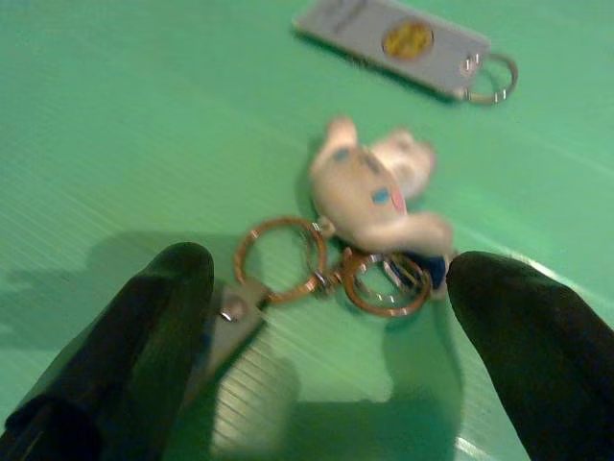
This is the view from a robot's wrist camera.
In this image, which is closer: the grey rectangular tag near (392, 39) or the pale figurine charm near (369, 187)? the pale figurine charm
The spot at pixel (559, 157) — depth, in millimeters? 139 millimeters
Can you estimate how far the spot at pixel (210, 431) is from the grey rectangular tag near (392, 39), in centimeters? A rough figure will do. 15 centimeters
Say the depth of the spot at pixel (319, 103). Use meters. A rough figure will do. 0.14 meters
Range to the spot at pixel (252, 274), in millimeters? 115 millimeters
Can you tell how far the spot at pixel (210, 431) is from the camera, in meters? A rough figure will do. 0.10 meters
